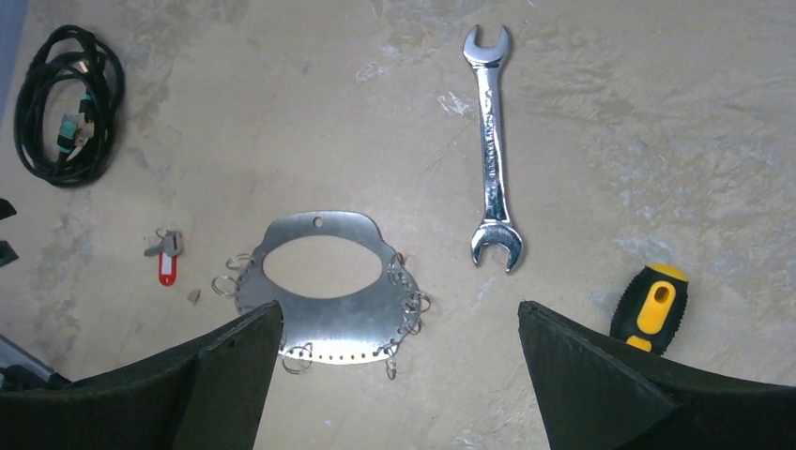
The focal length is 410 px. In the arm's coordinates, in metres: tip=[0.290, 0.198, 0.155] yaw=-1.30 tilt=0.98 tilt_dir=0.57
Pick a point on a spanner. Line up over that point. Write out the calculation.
Spanner: pixel (496, 232)
Spot straight below the gripper: (484, 289)
Error right in the picture: about 0.009 m
Error up in the picture: about 0.039 m
Picture right, in the arm's axes = (cos(yaw), sin(yaw)) = (cos(-1.30), sin(-1.30)) = (0.267, -0.964)
Picture up, in the arm's axes = (-sin(yaw), cos(yaw)) = (0.964, 0.267)
Move = error right * picture right + error up * picture up = 0.009 * (0.267, -0.964) + 0.039 * (0.964, 0.267) = (0.040, 0.002) m
Target = tip + move = (0.290, 0.198) + (0.040, 0.002) = (0.330, 0.200) m
Distance to move = sqrt(0.040^2 + 0.002^2) = 0.040 m
Lined up to begin with (within 0.02 m)? 0.040 >= 0.02, so no
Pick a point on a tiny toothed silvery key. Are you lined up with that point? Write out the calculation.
Tiny toothed silvery key: pixel (167, 248)
Spot straight below the gripper: (484, 289)
Error right in the picture: about -0.305 m
Error up in the picture: about 0.034 m
Picture right, in the arm's axes = (cos(yaw), sin(yaw)) = (cos(-1.30), sin(-1.30)) = (0.267, -0.964)
Picture up, in the arm's axes = (-sin(yaw), cos(yaw)) = (0.964, 0.267)
Move = error right * picture right + error up * picture up = -0.305 * (0.267, -0.964) + 0.034 * (0.964, 0.267) = (-0.049, 0.303) m
Target = tip + move = (0.290, 0.198) + (-0.049, 0.303) = (0.241, 0.501) m
Distance to move = sqrt((-0.049)^2 + 0.303^2) = 0.307 m
Lined up (within 0.02 m)? 0.307 >= 0.02, so no
